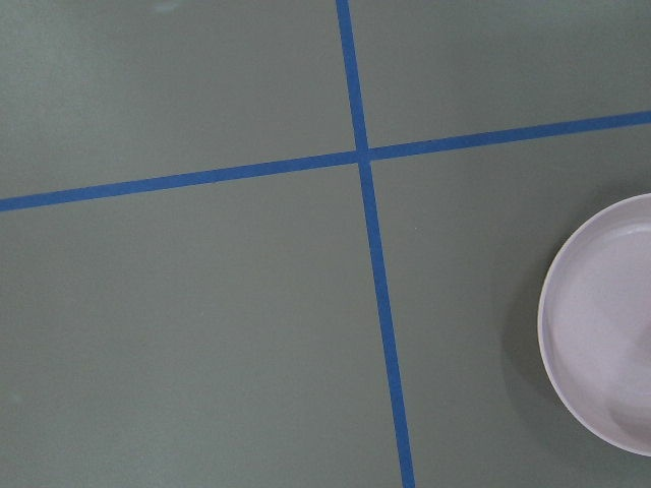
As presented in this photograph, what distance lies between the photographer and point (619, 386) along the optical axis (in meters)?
0.376

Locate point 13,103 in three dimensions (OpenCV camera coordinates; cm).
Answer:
(-26.1, -11.9, 39.2)

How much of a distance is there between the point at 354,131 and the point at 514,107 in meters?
0.132

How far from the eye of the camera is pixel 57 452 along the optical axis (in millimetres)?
388

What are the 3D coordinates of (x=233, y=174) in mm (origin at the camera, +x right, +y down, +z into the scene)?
(-76, -59, 389)

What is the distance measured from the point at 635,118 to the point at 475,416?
277 millimetres

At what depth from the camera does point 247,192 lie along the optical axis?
389 millimetres

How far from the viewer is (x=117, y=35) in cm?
39.2

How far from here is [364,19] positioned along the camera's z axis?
15.33 inches

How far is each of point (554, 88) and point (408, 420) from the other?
297 millimetres

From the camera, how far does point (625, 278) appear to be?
0.378 m

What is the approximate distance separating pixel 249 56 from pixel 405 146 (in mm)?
149

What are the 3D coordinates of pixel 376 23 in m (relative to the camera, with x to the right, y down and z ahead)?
(0.042, -0.183, 0.389)

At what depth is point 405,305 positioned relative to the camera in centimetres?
38.6

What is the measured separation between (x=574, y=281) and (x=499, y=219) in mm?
76

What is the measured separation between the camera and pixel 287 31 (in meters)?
0.390

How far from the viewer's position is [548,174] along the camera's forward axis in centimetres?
38.6

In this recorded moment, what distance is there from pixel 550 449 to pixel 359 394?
0.530 ft
